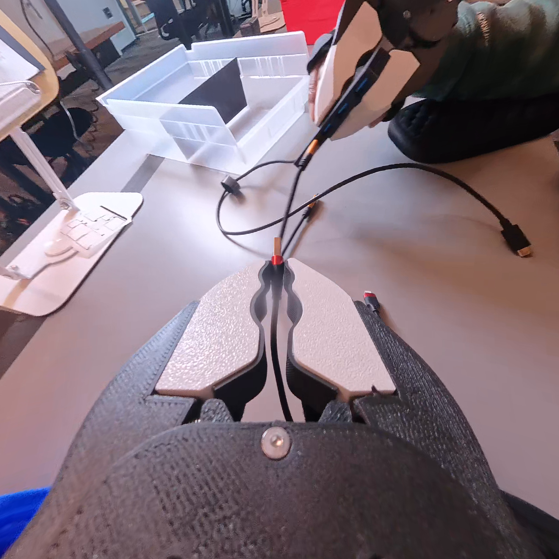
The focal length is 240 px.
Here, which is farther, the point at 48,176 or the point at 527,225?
the point at 48,176

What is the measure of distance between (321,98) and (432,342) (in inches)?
8.63

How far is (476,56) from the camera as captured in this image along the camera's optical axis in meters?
0.26

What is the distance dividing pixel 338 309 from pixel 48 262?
0.44m

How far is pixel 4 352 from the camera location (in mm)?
281

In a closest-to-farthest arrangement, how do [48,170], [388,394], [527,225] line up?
1. [388,394]
2. [527,225]
3. [48,170]

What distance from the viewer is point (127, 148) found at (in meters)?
0.52

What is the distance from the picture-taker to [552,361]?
17.2cm

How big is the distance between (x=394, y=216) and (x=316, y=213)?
0.290 feet

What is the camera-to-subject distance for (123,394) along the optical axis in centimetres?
6.2

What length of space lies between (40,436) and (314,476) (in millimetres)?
303

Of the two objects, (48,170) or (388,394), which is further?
(48,170)

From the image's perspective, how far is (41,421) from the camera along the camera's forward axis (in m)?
0.23

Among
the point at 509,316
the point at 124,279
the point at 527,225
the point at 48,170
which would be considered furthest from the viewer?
the point at 48,170

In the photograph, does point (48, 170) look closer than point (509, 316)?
No

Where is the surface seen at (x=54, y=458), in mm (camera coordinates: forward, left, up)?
(206, 194, -154)

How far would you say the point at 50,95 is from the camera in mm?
306

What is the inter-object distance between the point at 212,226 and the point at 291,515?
12.55 inches

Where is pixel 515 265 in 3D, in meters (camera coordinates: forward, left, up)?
(0.212, -0.207, 0.013)

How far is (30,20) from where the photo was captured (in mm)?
3271

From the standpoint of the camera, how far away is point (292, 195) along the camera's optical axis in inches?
11.94

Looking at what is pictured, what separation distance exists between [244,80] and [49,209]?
0.44 metres

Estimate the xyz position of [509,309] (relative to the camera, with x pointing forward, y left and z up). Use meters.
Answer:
(0.195, -0.185, -0.024)
